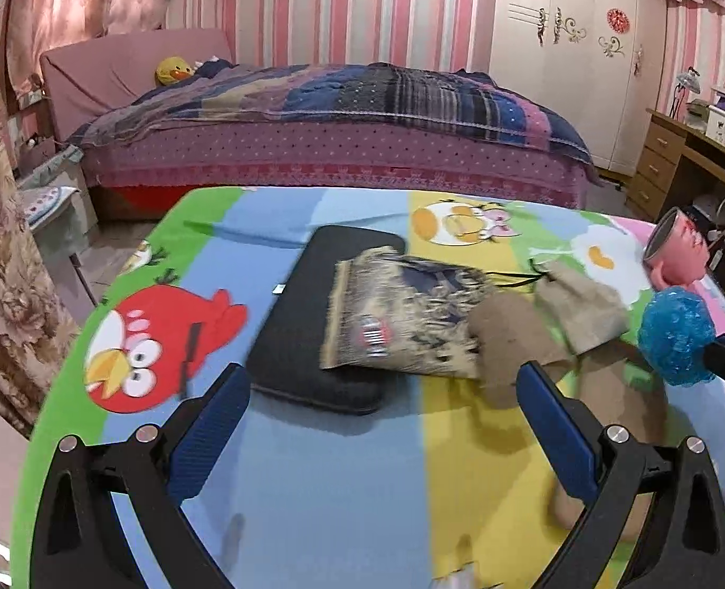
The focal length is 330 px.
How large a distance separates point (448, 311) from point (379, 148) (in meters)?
0.843

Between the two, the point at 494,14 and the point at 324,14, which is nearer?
the point at 494,14

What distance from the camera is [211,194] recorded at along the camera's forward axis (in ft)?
1.134

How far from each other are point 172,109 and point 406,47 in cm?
212.5

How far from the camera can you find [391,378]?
183 millimetres

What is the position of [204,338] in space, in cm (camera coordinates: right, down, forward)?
(-10.6, 3.1, 19.9)

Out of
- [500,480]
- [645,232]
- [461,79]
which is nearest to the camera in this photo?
[500,480]

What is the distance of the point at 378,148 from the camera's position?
35.57 inches

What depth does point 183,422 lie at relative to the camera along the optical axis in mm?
74

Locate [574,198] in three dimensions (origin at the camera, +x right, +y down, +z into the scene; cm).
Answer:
(68.5, -30.5, 85.9)

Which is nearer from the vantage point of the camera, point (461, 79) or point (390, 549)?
point (390, 549)

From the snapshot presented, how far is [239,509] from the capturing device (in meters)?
0.123

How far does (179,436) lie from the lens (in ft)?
0.226

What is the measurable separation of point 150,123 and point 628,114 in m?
3.070

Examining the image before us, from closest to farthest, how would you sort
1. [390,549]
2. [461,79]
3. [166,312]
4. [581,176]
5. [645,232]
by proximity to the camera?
[390,549] → [166,312] → [645,232] → [581,176] → [461,79]

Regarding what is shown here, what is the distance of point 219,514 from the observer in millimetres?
120

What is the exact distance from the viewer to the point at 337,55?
2.221 m

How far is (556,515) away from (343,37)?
3.023 meters

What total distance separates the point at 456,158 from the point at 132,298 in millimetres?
913

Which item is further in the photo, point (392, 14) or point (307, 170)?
point (392, 14)

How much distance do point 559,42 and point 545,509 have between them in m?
2.599

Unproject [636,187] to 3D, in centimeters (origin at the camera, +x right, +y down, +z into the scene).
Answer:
(182.8, -68.7, 151.8)

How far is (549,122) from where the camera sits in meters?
0.801
